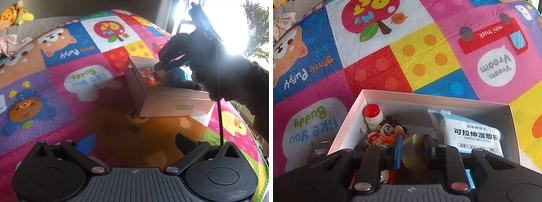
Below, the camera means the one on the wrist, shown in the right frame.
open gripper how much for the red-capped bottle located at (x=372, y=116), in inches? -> 1.0 in.
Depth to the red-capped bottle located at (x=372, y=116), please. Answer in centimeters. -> 21.2 cm.
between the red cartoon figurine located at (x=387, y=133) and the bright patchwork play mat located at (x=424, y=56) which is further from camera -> The bright patchwork play mat.
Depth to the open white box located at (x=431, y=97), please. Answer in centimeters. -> 19.8 cm.
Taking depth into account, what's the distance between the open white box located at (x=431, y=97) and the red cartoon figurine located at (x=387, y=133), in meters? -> 0.072 m.
